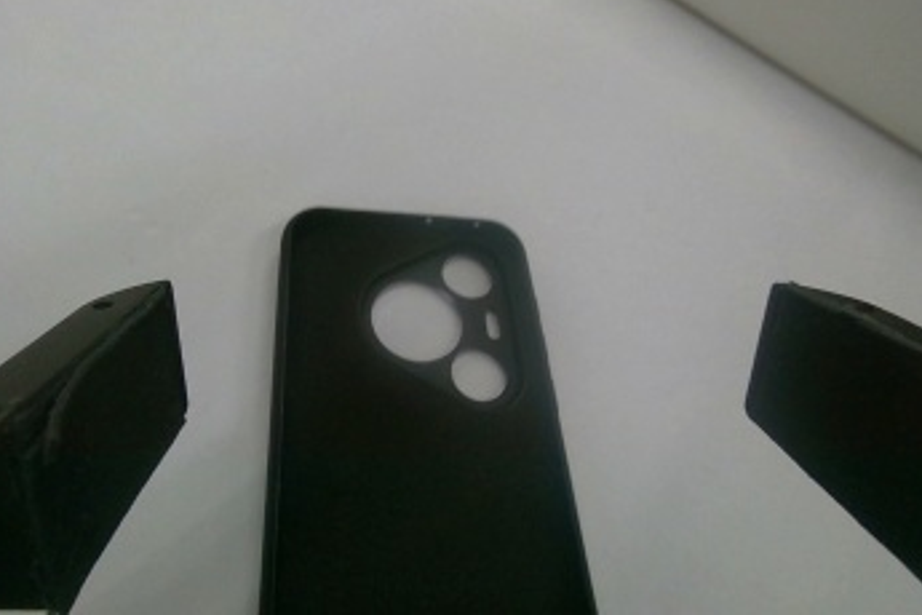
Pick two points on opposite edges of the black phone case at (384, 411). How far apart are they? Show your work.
Real size ≈ 8.1 cm
Opposite edges: (273, 411), (554, 411)
Apparent size = 554 − 273 = 281 px
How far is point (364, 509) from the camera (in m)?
0.15
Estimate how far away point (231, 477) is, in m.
0.15
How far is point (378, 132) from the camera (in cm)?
22.7
